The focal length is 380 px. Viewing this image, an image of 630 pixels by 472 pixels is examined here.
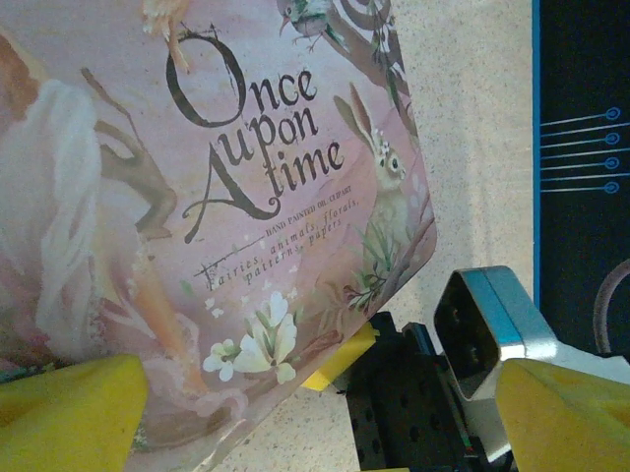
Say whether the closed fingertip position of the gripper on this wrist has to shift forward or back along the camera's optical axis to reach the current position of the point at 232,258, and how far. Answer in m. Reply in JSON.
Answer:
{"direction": "forward", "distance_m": 0.029}

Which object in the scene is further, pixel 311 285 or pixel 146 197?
pixel 311 285

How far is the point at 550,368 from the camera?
82mm

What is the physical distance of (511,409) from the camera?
8.7 cm

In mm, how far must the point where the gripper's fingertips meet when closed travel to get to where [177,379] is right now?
44

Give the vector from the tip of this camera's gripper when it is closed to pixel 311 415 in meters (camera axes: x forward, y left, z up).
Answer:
(0.173, 0.004, -0.091)

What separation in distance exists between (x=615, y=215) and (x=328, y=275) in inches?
24.50

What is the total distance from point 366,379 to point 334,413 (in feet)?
0.28

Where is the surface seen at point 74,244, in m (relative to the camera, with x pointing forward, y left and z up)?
(0.089, 0.056, -0.002)

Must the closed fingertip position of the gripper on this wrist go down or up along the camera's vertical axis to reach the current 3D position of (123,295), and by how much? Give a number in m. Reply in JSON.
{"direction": "up", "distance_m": 0.019}

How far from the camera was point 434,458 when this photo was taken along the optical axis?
0.538ft

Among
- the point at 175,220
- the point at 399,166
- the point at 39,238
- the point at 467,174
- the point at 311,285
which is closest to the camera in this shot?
the point at 39,238

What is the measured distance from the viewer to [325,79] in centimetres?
14.7

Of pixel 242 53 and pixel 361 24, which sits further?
pixel 361 24

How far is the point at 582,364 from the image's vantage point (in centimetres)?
12.8

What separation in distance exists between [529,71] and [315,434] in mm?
584

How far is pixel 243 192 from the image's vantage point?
0.12 metres

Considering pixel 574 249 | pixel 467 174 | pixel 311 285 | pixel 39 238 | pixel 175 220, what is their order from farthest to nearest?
pixel 574 249 → pixel 467 174 → pixel 311 285 → pixel 175 220 → pixel 39 238

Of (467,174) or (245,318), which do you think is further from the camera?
(467,174)

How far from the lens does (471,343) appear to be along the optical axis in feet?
0.49

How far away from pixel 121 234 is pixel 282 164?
0.192ft

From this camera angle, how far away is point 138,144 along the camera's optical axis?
98mm

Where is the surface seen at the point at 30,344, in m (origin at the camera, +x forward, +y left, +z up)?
(0.083, 0.062, -0.024)

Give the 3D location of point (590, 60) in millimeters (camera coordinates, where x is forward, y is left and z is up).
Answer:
(584, -424, 270)

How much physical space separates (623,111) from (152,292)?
0.71m

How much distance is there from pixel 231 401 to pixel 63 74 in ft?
0.33

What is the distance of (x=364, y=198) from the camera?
0.16 m
